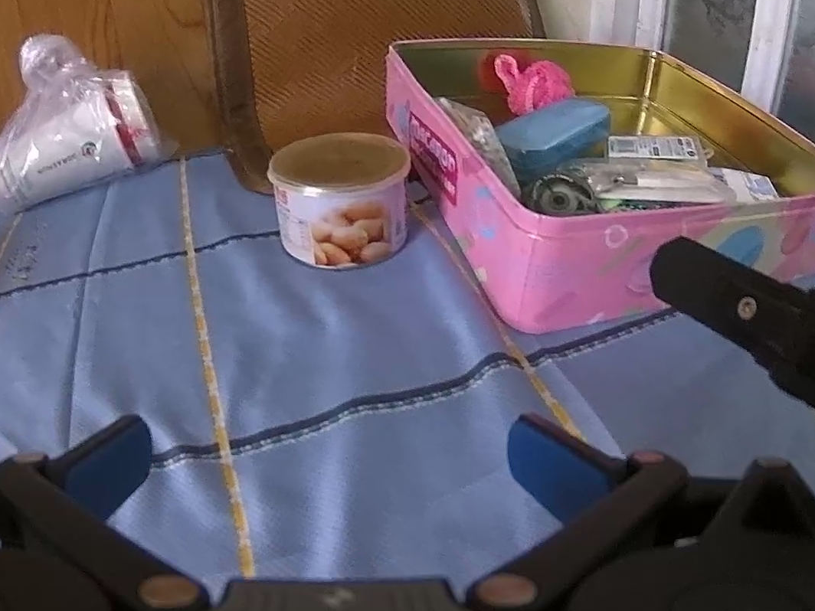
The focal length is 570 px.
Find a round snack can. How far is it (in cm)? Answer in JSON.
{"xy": [340, 199], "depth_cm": 30.5}
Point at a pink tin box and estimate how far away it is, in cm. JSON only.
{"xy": [593, 253], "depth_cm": 25.0}
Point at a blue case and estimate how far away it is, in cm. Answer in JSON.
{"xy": [551, 134], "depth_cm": 38.5}
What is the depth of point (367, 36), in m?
0.506
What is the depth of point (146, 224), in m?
0.390
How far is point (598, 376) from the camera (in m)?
0.255
